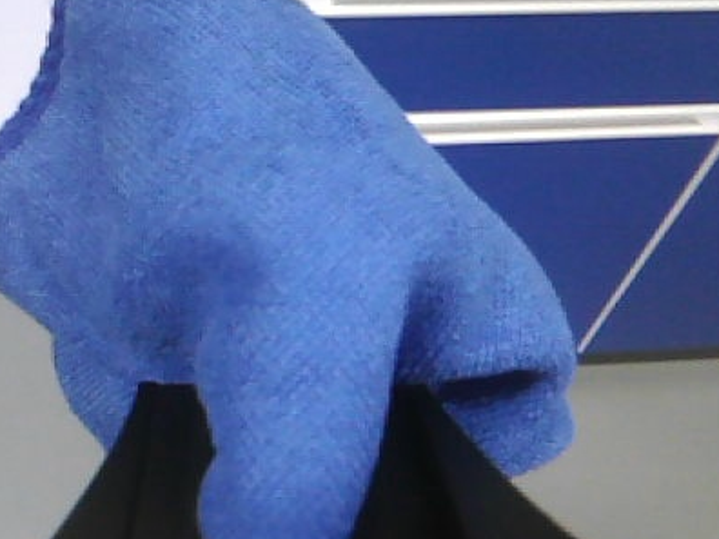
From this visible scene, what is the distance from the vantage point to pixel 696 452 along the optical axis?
128.7cm

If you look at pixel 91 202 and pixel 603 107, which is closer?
pixel 91 202

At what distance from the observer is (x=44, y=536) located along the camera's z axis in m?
1.095

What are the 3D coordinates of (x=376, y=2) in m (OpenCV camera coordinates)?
(0.013, -0.200, 0.666)

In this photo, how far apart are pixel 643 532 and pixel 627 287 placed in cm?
33.5

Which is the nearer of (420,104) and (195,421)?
(195,421)

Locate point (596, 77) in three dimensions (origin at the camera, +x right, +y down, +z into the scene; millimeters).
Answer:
(197, -162, 769)

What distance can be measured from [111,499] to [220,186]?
0.123ft

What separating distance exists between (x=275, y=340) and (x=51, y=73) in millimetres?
69

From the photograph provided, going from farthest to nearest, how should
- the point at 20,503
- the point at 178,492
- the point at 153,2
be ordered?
the point at 20,503 > the point at 153,2 > the point at 178,492

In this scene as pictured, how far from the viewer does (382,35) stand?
69.3cm

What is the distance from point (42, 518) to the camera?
1.108m

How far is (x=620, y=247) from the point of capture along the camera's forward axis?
3.312 feet

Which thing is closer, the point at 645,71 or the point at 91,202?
the point at 91,202

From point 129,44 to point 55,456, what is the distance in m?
1.124

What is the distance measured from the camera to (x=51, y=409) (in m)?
1.184

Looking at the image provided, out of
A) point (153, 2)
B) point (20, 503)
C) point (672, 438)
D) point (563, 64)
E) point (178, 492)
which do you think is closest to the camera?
point (178, 492)

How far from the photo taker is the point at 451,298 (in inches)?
4.37

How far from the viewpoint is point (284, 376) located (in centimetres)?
9.2

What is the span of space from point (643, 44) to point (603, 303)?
44.3 cm

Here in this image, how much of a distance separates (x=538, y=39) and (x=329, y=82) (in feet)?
2.104

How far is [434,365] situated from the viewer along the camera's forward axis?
115 mm

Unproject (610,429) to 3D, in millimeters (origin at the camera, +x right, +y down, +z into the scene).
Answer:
(338, 215, 1284)
